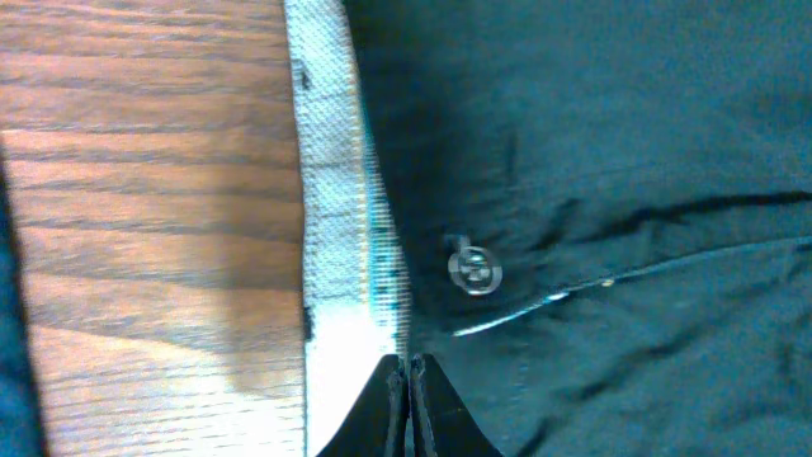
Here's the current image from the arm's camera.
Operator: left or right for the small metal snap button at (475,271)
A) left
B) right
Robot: B) right
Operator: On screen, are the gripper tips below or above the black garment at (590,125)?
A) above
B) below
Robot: B) below
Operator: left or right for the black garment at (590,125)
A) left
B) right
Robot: B) right
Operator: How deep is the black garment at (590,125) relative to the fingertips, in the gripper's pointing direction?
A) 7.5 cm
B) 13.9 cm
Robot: A) 7.5 cm
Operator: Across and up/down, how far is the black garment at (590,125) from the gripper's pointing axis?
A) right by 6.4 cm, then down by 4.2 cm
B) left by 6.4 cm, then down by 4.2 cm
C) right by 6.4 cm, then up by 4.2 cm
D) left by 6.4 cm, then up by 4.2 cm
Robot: C) right by 6.4 cm, then up by 4.2 cm
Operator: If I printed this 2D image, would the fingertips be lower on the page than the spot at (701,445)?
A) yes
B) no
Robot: B) no
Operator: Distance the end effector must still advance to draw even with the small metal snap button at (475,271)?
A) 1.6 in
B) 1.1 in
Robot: A) 1.6 in
